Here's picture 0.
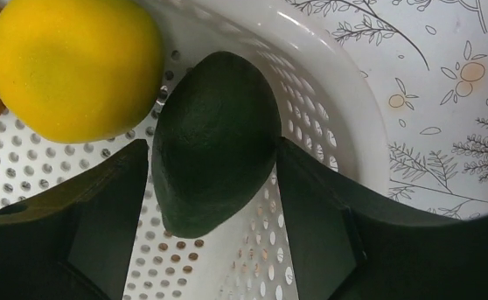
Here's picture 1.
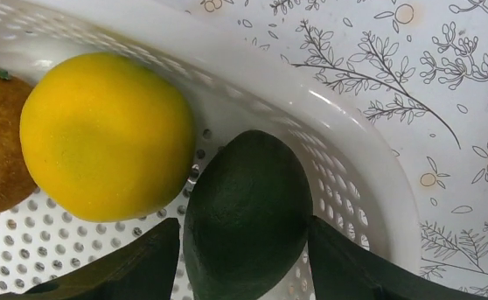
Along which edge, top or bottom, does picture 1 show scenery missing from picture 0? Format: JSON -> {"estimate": "top"}
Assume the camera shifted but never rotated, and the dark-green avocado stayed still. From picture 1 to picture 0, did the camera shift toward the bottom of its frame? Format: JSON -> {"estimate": "yes"}
